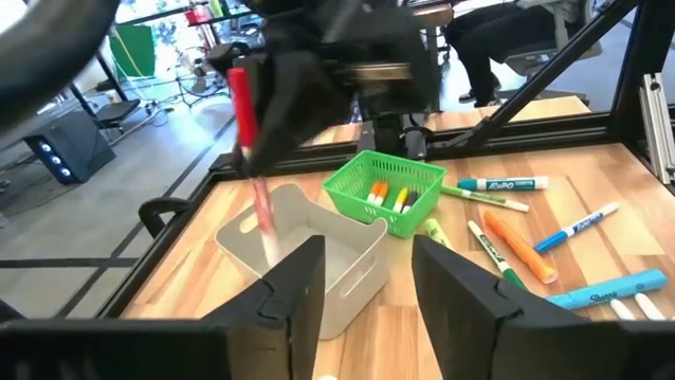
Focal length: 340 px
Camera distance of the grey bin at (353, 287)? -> Approximately 35.5 centimeters.
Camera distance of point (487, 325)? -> Approximately 6.3 centimeters.
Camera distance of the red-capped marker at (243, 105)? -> Approximately 20.8 centimeters.
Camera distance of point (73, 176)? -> Approximately 299.8 centimeters.
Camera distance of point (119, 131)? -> Approximately 384.9 centimeters.
